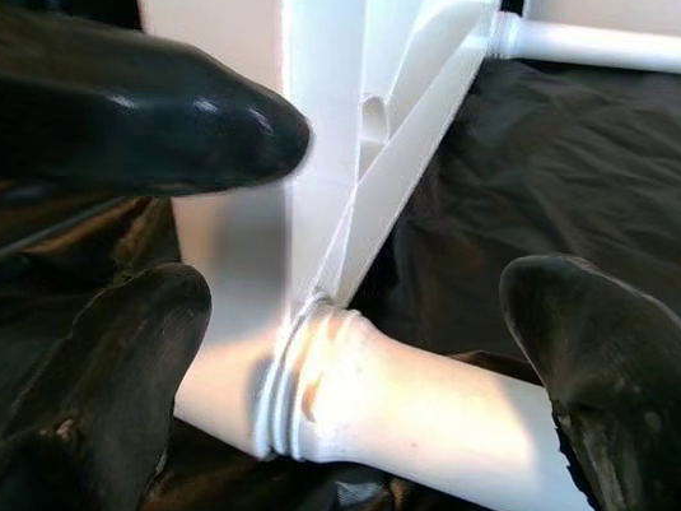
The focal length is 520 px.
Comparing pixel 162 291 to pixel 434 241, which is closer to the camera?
pixel 162 291

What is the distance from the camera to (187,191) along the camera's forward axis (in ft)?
0.242

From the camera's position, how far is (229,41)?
9.9cm

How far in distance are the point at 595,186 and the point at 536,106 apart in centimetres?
13.8

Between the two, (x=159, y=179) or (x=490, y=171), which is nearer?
(x=159, y=179)

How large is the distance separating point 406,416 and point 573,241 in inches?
6.22

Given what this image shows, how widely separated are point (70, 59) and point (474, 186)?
266 mm

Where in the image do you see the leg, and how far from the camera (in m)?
[419, 409], 0.138 m

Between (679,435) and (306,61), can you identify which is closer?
(679,435)

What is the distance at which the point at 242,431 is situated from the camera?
14.2 centimetres

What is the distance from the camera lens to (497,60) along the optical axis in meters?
0.513

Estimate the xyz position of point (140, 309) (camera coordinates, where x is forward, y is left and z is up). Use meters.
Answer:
(0.073, 0.029, -0.008)

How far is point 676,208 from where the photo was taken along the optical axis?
0.289 m

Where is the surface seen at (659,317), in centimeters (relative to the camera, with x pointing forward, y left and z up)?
(6.9, -4.2, -0.8)

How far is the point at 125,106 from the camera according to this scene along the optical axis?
0.062 metres

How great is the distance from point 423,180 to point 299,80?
0.203 metres

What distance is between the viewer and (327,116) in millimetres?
119

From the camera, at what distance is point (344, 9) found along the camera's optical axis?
0.106 m
